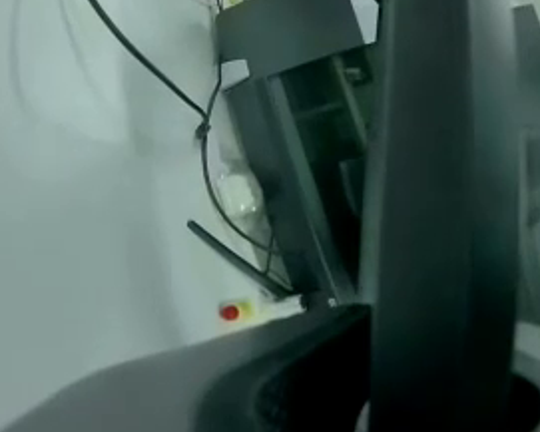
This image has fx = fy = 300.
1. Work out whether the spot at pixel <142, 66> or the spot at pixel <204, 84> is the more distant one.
The spot at pixel <204, 84>.
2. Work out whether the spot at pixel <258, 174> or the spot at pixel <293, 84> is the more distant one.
The spot at pixel <258, 174>.
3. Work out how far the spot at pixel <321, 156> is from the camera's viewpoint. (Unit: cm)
Around 35 cm.
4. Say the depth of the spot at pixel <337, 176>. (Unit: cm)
Around 35 cm.
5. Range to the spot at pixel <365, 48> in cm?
Around 30 cm.
